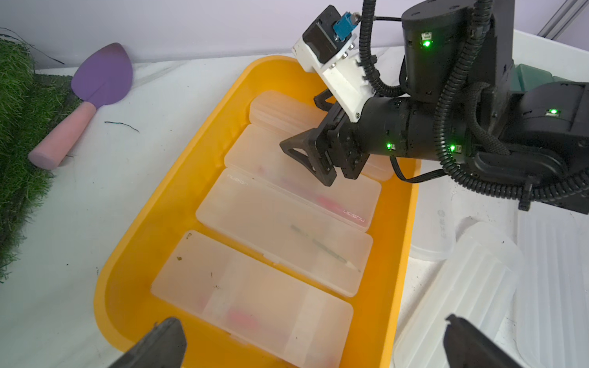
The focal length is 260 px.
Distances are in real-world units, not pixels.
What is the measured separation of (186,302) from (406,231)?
0.23 meters

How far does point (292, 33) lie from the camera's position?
488 mm

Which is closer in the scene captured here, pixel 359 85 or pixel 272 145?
pixel 359 85

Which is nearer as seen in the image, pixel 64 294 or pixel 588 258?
pixel 64 294

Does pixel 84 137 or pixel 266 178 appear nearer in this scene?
pixel 266 178

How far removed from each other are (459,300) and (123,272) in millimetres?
354

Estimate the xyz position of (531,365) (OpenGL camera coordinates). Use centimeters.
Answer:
(26.5, -19.0, -27.1)

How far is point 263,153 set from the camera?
356 mm

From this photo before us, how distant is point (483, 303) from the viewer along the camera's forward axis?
29.9 cm

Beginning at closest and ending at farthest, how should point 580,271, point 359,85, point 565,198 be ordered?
1. point 565,198
2. point 359,85
3. point 580,271

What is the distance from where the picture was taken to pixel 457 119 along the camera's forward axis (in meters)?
0.19

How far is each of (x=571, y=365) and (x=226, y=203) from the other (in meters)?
0.43

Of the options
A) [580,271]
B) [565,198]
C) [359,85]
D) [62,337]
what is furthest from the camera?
[580,271]

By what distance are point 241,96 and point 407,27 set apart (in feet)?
0.76

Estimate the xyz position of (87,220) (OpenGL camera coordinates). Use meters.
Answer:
(-0.234, -0.039, -0.327)

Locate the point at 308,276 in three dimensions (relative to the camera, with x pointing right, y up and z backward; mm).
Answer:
(17, -93, -287)

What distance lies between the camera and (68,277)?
29.8 centimetres

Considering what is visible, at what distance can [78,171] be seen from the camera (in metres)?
0.35

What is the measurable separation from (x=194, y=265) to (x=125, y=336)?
80mm

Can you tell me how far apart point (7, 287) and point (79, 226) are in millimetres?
74

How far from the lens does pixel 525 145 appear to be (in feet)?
0.54

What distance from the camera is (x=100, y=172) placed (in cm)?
35.6

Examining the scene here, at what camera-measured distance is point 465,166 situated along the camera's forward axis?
19.0 centimetres
